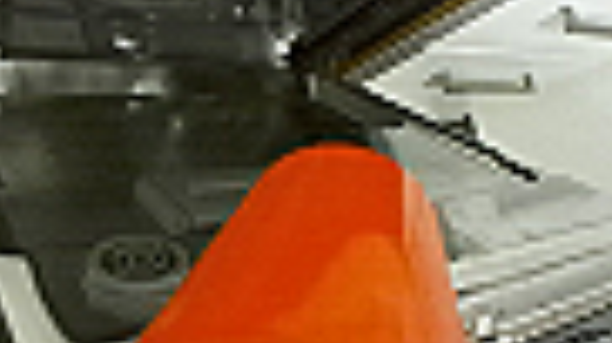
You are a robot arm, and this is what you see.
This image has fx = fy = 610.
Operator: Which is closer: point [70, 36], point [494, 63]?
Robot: point [70, 36]
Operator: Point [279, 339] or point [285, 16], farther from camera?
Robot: point [285, 16]
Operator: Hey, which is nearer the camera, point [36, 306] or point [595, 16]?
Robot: point [36, 306]
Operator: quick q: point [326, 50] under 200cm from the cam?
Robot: yes
